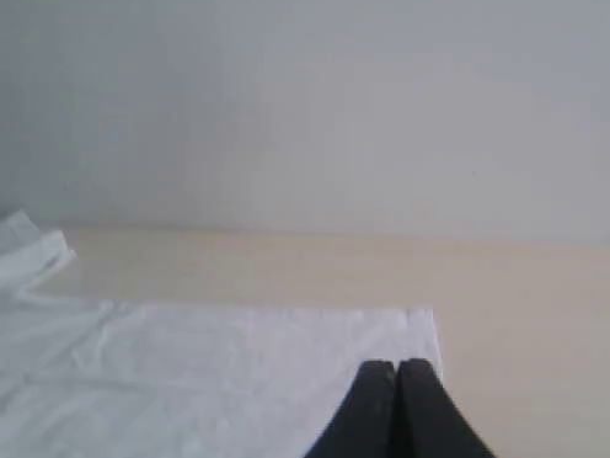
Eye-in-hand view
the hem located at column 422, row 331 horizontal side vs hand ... right
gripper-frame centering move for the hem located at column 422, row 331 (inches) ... right by 1.2; down by 7.8
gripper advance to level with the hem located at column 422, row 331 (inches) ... 14.9
